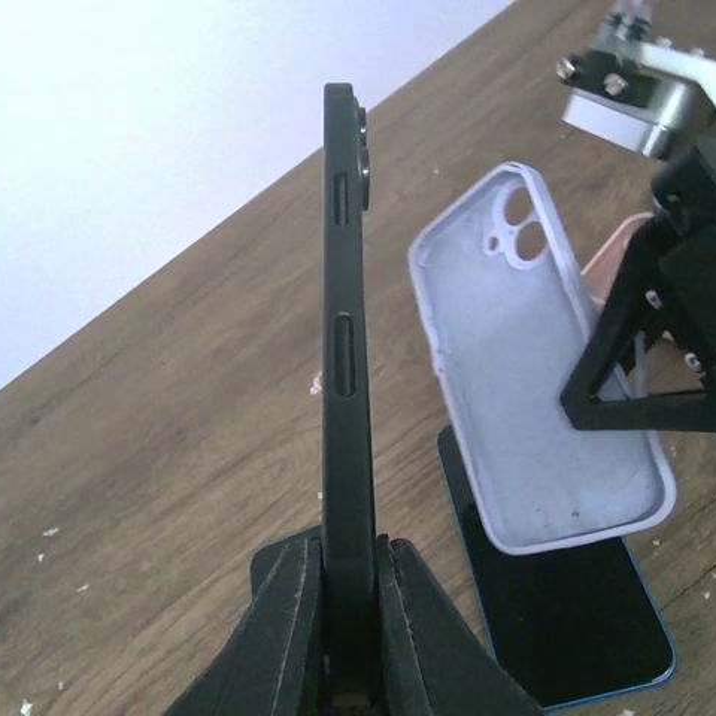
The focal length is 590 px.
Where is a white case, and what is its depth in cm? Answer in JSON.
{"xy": [509, 319], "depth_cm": 24.2}
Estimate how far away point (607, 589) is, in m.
0.251
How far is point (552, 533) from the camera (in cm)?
22.2
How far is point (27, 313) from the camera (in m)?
0.583
